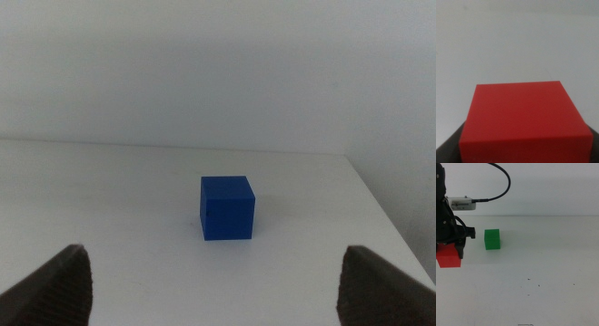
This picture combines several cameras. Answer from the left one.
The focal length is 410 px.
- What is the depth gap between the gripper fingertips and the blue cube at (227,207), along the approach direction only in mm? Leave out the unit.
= 273
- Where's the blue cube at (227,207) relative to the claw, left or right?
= right
